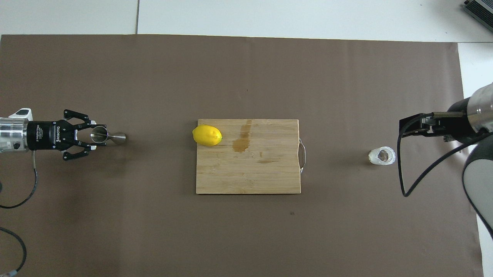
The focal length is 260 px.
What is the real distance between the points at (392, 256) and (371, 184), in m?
0.230
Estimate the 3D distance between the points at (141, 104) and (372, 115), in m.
0.784
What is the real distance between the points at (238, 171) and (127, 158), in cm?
36.5
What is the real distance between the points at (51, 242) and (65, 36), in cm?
69.3
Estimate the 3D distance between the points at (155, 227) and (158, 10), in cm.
74.8
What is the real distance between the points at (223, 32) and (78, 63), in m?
0.518
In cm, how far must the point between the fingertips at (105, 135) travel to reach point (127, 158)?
11.7
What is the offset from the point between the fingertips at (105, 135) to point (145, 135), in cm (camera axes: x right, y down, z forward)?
7.3, -0.1, 11.4
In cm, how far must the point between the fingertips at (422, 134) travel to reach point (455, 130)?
13.7
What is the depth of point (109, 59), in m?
0.921
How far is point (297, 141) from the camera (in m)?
0.864
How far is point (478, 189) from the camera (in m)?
0.277
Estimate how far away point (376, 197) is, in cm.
85.6
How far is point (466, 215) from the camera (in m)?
0.854
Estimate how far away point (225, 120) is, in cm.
87.2
